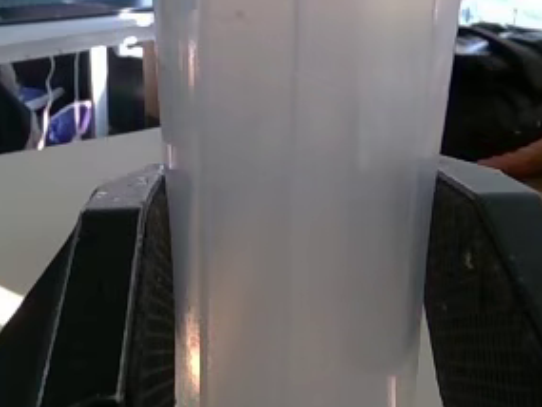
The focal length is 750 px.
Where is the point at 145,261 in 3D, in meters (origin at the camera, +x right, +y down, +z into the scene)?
(-0.013, 0.006, 0.076)

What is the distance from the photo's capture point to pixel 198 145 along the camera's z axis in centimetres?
8.5

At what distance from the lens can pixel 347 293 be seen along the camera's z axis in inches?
3.48

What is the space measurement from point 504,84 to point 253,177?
0.505 metres

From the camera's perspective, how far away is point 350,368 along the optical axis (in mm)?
92

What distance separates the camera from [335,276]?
87 millimetres

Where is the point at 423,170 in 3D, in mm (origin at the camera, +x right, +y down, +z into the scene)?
(17, -4, 88)

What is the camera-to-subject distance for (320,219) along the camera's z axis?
0.084 metres

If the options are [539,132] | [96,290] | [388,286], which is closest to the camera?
[96,290]

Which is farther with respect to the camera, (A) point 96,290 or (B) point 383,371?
(B) point 383,371

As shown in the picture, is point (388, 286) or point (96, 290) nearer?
point (96, 290)

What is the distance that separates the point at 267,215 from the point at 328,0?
2.5cm

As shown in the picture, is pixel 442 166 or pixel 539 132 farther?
pixel 539 132

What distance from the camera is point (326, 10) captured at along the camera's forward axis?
0.250 ft

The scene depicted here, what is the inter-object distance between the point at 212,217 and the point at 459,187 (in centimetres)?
2.8

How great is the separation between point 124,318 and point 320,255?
2.8 centimetres

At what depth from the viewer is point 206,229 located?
0.089 metres

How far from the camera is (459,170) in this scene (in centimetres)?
9.2

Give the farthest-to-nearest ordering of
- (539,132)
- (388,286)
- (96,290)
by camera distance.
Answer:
1. (539,132)
2. (388,286)
3. (96,290)

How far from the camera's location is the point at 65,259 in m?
0.074

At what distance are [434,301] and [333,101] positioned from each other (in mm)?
29

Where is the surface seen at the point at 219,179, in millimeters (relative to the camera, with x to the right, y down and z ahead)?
(-6, -3, 86)
